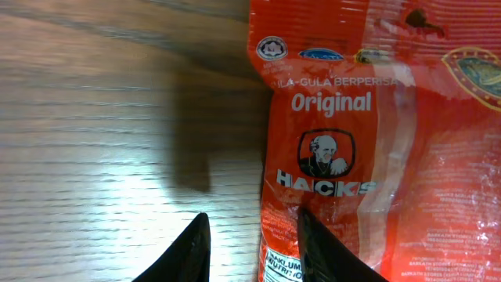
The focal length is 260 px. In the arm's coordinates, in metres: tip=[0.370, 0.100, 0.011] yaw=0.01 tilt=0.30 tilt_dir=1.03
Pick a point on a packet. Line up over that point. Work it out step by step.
Packet: at (380, 67)
Where the gripper would land: (240, 208)
Gap right in the image ≈ 0.053 m
Gap up in the image ≈ 0.061 m
Image right, in the arm's axes = (cos(yaw), sin(yaw)) = (cos(0.01), sin(0.01)) = (1.000, 0.010)
Image up, in the arm's axes = (-sin(yaw), cos(yaw)) = (-0.010, 1.000)
Move = gap right × image right + gap up × image up = 0.053 × (1.000, 0.010) + 0.061 × (-0.010, 1.000) = (0.052, 0.062) m
Goal = tip + move = (0.370, 0.100) + (0.052, 0.062) = (0.422, 0.162) m
Distance to move = √(0.052² + 0.062²) = 0.081 m
Lined up before the move (within 0.02 m)? 0.081 ≥ 0.02, so no
